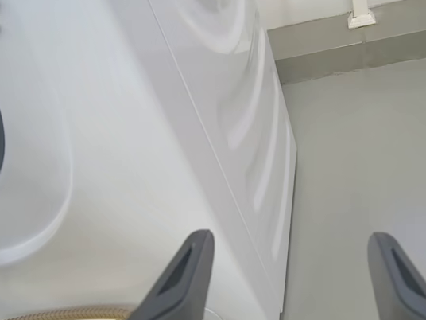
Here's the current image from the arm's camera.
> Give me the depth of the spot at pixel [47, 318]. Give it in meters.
About 0.46 meters
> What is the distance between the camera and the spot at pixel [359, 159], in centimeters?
About 63 centimeters
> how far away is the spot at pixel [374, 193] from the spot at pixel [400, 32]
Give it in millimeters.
About 429 millimeters
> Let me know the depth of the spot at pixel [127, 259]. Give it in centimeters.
About 38 centimeters
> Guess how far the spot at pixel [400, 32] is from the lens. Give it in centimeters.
About 79 centimeters
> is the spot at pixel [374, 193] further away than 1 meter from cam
No
